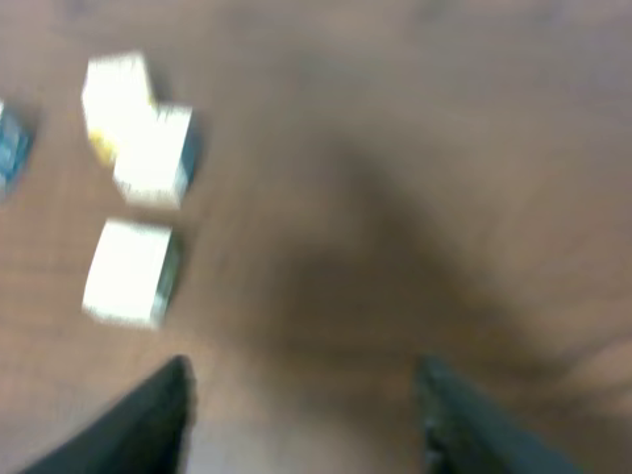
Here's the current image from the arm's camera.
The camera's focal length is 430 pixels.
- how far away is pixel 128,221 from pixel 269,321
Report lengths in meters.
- 0.096 meters.
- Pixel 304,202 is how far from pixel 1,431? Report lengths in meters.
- 0.186 meters.
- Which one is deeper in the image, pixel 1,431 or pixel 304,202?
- Pixel 304,202.
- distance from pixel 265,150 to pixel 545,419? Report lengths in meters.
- 0.212 meters.
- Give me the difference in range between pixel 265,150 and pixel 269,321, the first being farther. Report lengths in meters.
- 0.041 meters.
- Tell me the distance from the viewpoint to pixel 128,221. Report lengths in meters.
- 0.232 meters.
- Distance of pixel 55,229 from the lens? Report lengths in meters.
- 0.224 meters.
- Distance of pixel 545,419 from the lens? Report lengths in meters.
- 0.221 meters.
